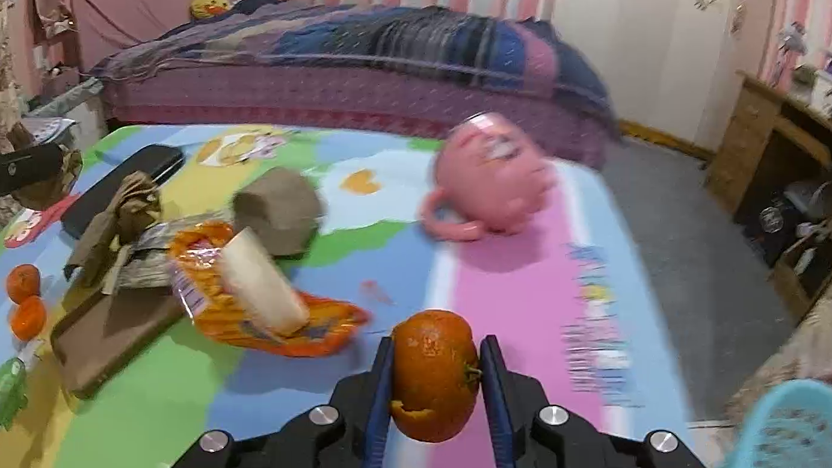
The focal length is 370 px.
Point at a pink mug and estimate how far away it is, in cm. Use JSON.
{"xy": [493, 175], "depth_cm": 25.0}
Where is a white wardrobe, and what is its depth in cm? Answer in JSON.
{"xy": [667, 35], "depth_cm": 171.5}
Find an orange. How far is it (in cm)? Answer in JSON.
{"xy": [436, 374], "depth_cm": 10.2}
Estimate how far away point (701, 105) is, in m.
1.91
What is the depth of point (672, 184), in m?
1.66
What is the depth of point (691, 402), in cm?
69.8
